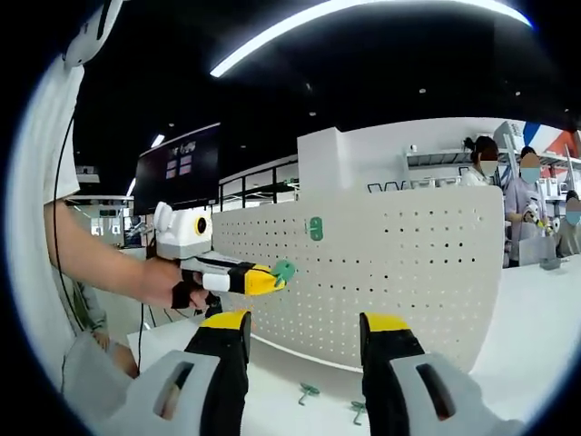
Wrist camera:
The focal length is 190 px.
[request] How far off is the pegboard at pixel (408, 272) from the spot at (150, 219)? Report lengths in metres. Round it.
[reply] Roughly 4.67 metres
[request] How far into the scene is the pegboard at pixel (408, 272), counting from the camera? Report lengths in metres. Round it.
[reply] Roughly 0.27 metres
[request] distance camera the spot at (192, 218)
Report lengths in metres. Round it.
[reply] Roughly 0.22 metres
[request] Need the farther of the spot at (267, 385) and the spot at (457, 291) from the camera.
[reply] The spot at (267, 385)
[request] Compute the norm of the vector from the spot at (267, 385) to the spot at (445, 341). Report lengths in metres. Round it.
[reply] Roughly 0.36 metres
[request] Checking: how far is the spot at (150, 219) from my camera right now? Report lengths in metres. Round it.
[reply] Roughly 3.31 metres
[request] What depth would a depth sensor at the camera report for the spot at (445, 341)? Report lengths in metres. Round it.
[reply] Roughly 0.22 metres
